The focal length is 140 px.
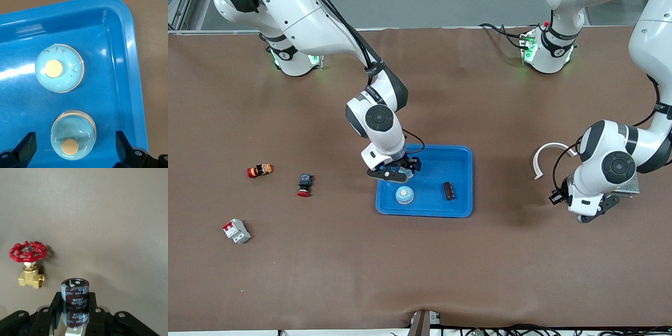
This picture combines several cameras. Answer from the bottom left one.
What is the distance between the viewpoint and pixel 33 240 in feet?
0.739

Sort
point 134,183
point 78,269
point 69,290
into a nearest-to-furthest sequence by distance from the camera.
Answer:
point 69,290, point 134,183, point 78,269

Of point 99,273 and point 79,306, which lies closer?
point 79,306

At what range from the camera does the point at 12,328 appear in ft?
0.312

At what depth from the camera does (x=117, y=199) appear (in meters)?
0.199

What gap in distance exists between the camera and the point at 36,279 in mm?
213

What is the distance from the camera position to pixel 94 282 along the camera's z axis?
0.743 feet

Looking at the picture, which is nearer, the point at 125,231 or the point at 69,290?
the point at 69,290

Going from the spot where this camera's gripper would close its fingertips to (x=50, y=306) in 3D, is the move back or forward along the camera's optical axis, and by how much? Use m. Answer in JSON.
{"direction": "back", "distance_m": 0.036}

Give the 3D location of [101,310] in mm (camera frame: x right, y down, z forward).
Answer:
(15, 51, 117)

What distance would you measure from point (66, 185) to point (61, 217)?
0.048m

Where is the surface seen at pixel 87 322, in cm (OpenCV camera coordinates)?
(0.4, 7.8, 14.8)

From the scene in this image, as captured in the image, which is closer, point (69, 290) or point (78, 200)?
point (69, 290)

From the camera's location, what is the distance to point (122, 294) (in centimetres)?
22.5

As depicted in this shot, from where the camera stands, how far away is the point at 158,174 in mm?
187

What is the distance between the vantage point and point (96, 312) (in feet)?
0.375

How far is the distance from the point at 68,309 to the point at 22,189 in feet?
0.630

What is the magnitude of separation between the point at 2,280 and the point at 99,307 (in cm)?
20.5

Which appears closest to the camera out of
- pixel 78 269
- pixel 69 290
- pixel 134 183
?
pixel 69 290

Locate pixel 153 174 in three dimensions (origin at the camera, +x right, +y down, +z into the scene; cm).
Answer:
(9.7, -10.8, 18.7)

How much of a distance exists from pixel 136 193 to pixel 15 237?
0.666 feet

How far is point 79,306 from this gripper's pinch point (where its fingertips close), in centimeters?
2.8

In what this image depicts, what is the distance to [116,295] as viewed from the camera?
0.226 meters

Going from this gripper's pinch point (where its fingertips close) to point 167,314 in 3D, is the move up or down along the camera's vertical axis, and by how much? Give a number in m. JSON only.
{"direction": "down", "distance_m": 0.040}

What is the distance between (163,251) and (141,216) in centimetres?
6.2

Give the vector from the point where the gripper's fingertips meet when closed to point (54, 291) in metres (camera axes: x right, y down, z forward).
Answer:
(-0.042, 0.007, 0.075)

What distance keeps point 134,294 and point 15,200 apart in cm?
24.6
